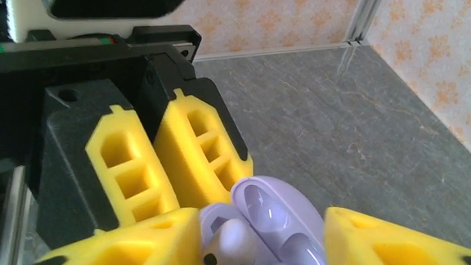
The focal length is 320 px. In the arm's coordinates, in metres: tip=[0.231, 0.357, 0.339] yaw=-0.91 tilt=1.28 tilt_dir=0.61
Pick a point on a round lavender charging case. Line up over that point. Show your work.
Round lavender charging case: pixel (280, 214)
Spot straight below the gripper: (259, 232)
Gap right in the picture ≈ 0.009 m
Gap up in the picture ≈ 0.010 m
Picture right, in the arm's axes = (cos(yaw), sin(yaw)) = (cos(-0.91), sin(-0.91)) = (0.614, -0.790)
Picture up, in the arm's axes = (-sin(yaw), cos(yaw)) = (0.790, 0.614)
Move = gap right * picture right + gap up * picture up = 0.009 * (0.614, -0.790) + 0.010 * (0.790, 0.614) = (0.013, -0.001) m
Goal = tip + move = (0.231, 0.357) + (0.013, -0.001) = (0.244, 0.356) m
Distance to move = sqrt(0.013^2 + (-0.001)^2) = 0.013 m
Lined up already (within 0.02 m)? 0.013 < 0.02, so yes
